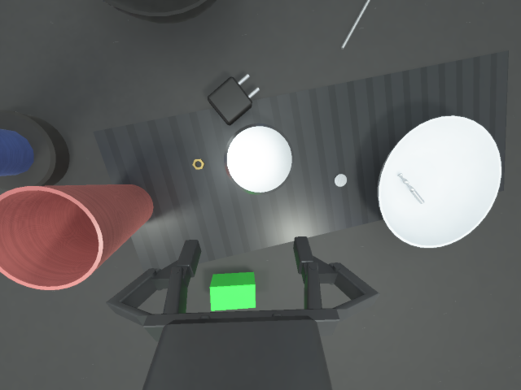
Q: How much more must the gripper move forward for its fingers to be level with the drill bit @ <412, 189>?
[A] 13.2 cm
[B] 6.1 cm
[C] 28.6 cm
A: [A]
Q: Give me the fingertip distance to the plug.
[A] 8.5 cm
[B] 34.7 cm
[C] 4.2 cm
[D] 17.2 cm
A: [D]
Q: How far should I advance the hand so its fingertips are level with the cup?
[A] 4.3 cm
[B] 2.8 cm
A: [A]
